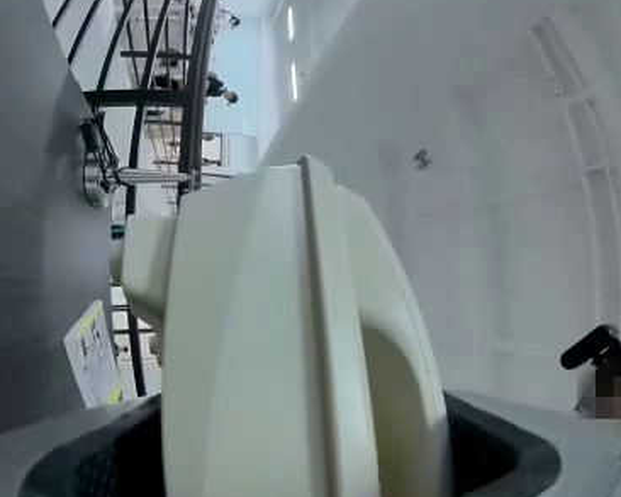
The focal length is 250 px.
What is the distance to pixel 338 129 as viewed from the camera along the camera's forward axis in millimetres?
3646

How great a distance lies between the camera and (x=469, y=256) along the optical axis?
2.574 metres

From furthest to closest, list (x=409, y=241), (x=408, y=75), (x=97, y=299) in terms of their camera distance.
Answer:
(x=409, y=241)
(x=408, y=75)
(x=97, y=299)

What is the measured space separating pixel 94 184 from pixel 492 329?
3168mm

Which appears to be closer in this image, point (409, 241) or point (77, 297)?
point (77, 297)

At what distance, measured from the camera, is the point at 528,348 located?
1911 millimetres

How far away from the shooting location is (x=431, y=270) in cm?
304.1

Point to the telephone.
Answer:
[299,367]

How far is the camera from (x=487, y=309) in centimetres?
235.8

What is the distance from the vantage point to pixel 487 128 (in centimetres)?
226.5

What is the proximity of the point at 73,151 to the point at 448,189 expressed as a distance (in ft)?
10.565

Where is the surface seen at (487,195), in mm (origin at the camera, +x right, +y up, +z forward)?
(1818, 566, 2350)

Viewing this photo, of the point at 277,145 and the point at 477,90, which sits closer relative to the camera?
the point at 477,90

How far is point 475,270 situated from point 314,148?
10.241 ft

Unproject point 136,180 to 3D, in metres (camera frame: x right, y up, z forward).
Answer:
(-0.415, 0.171, 0.537)

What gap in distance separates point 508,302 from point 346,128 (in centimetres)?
310.9

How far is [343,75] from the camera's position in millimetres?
2604

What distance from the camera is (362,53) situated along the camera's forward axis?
228.8 cm
